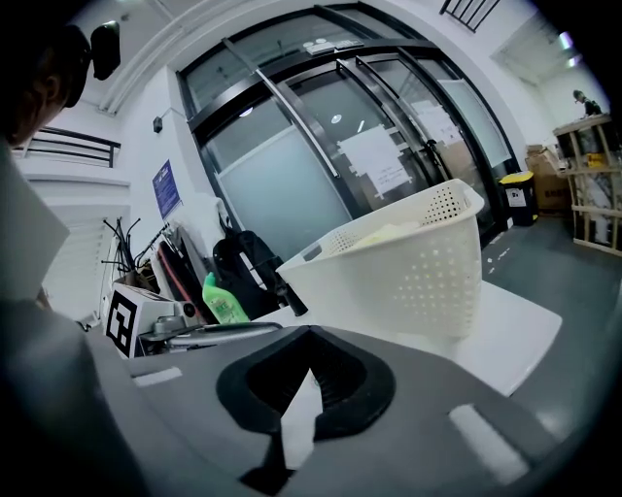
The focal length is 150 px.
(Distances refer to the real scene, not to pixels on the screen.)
The straight-line distance between the spot at column 361, row 182 and the spot at column 373, row 217 is 91.1cm.
Along the camera's viewing axis, the spot at column 338, row 185 is 108.4cm out.
Looking through the camera, the spot at column 314, row 115 is about 104.1cm away.
The distance separating the spot at column 338, row 185 and the spot at column 314, row 115 is roughly 72.1cm.
In terms of distance to the camera, between the spot at column 225, row 279 and the spot at column 243, row 157 the larger belongs to the spot at column 243, row 157.
The distance separating the spot at column 225, row 279 and the spot at column 276, row 213 is roughly 78.9cm.
